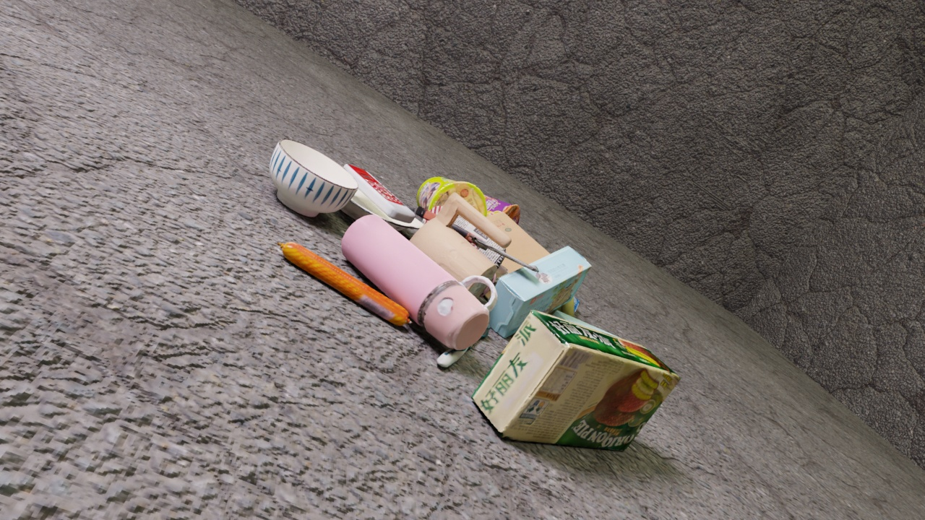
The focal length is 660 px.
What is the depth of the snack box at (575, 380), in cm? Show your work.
Edges: (505, 347), (635, 438)
Actual size parallel to the image plane ≈ 17.0 cm
Size in pixels = √((635 − 505)² + (438 − 347)²) = 159 px
Distance from the camera = focal length × actual size ÷ size in pixels = 660 × 17.0 ÷ 159 = 70.6 cm
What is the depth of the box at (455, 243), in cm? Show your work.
Edges: (420, 228), (494, 280)
Actual size parallel to the image plane ≈ 14.1 cm
Size in pixels = √((494 − 420)² + (280 − 228)²) = 90 px
Distance from the camera = focal length × actual size ÷ size in pixels = 660 × 14.1 ÷ 90 = 103.4 cm
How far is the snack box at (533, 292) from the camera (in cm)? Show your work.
Edges: (488, 325), (590, 266)
Actual size parallel to the image plane ≈ 16.6 cm
Size in pixels = √((590 − 488)² + (325 − 266)²) = 118 px
Distance from the camera = focal length × actual size ÷ size in pixels = 660 × 16.6 ÷ 118 = 92.8 cm
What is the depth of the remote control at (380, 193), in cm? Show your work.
Edges: (344, 164), (410, 223)
Actual size parallel to the image plane ≈ 13.2 cm
Size in pixels = √((410 − 344)² + (223 − 164)²) = 89 px
Distance from the camera = focal length × actual size ÷ size in pixels = 660 × 13.2 ÷ 89 = 97.9 cm
